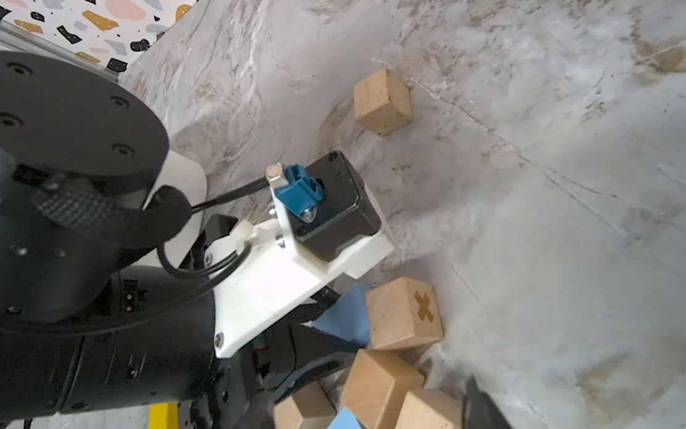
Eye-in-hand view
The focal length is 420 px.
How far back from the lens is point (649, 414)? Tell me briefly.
Somewhere near 6.6 inches.
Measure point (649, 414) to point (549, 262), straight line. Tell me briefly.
approx 2.7 inches
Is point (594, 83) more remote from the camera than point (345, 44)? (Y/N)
N
